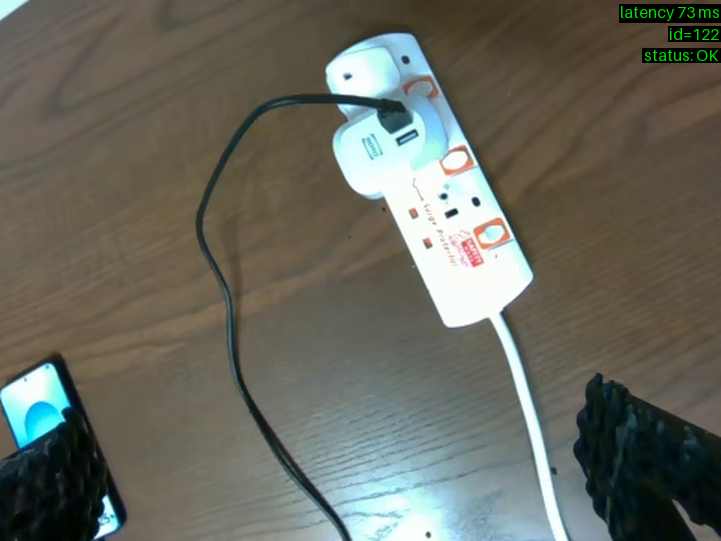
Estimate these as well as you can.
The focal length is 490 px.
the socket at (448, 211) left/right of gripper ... Right
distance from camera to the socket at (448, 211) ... 32.1 centimetres
